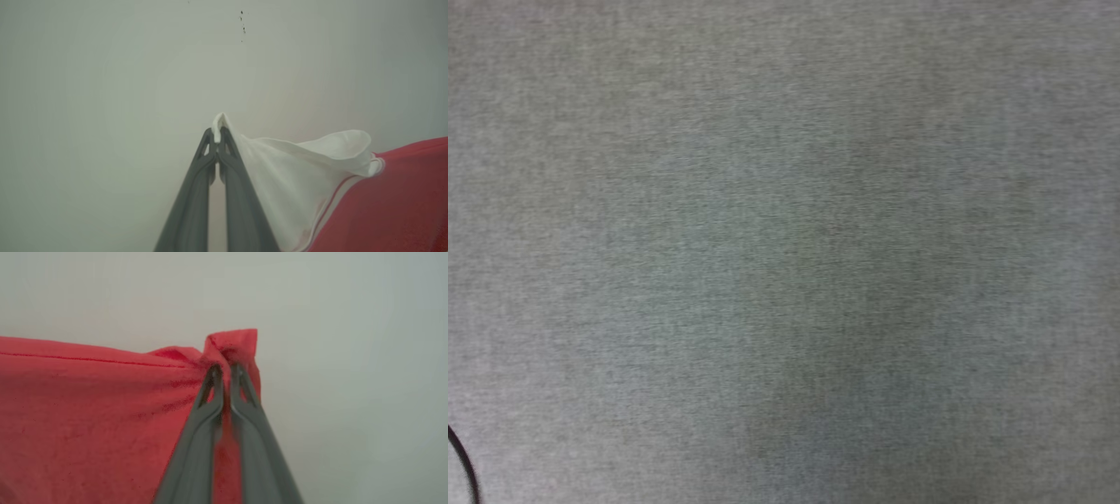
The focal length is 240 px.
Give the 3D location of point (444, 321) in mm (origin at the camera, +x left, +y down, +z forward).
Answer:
(-233, -59, 241)

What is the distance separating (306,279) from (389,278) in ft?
0.27

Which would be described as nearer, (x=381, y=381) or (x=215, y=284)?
(x=215, y=284)

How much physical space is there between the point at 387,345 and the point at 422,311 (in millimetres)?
48

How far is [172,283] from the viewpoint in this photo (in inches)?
9.51

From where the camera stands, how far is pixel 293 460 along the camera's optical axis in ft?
1.07

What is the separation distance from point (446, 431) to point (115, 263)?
0.44 metres

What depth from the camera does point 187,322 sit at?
25.8 centimetres

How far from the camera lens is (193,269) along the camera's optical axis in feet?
0.77

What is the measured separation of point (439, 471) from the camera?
32.1 cm

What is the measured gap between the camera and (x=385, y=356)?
26.1 centimetres

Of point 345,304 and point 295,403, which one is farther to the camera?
point 295,403

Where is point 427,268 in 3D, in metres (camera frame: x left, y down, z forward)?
(-0.201, -0.108, 0.221)

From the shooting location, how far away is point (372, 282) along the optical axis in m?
0.23

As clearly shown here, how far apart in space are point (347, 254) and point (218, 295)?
13.2 cm

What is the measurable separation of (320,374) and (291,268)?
4.80 inches

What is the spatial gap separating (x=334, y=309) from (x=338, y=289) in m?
0.02

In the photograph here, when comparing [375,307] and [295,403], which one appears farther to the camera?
[295,403]

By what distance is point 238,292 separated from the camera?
0.793ft

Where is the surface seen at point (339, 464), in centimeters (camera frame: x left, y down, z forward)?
(-15.3, 11.4, 32.4)

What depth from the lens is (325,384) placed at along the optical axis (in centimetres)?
27.9
